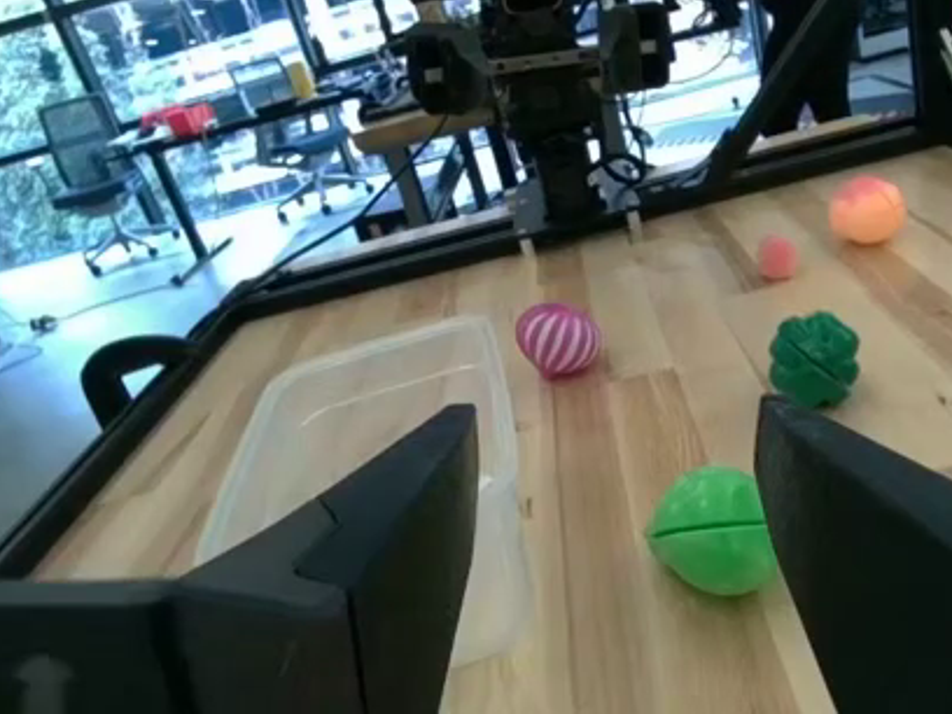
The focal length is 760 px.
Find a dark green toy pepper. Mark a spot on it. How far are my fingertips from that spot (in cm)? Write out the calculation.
Where the fingertips would meet: pixel (612, 434), depth ≈ 11.0 cm
Dark green toy pepper: pixel (817, 344), depth ≈ 38.8 cm
Ahead = object depth − fingertip depth = 38.8 − 11.0 = 27.8 cm
Right of the fingertips ≈ 13.1 cm
Down from the fingertips ≈ 0.2 cm
Total distance = √(ahead² + right² + down²) = √(27.8² + 13.1² + 0.2²) = 30.7 cm
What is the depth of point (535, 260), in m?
0.73
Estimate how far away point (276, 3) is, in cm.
403.4
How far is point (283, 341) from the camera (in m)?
0.71
